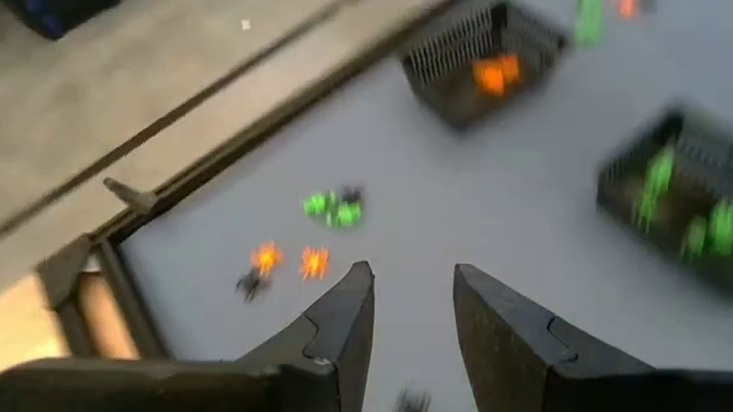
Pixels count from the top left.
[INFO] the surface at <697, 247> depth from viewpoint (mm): 343
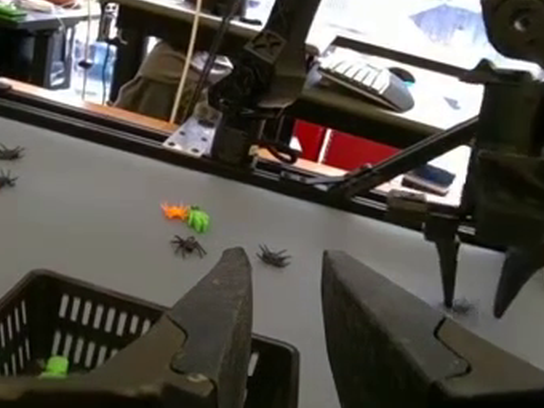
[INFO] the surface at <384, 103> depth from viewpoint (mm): 1026
